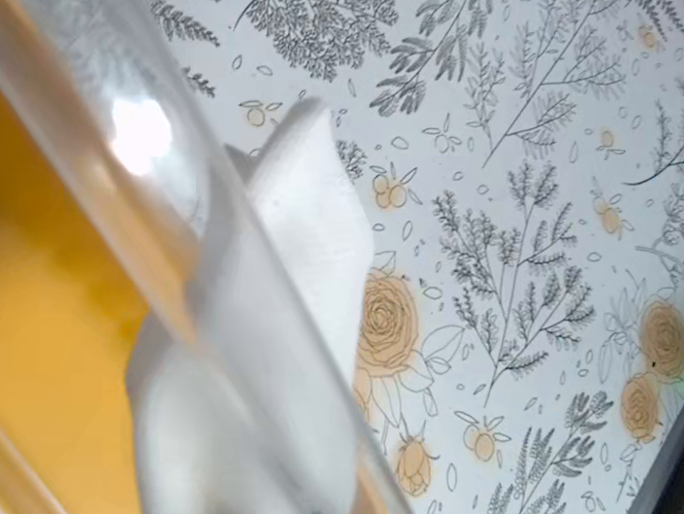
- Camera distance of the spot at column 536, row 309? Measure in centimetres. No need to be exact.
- Depth: 32 centimetres.
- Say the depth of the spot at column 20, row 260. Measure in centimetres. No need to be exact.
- Close to 20 centimetres.
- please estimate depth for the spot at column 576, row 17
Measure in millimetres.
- I'd say 369 millimetres.
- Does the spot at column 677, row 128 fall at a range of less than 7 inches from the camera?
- no
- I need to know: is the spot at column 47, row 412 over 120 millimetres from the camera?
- yes
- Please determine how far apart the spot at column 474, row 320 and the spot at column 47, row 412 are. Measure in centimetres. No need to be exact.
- About 18 centimetres.
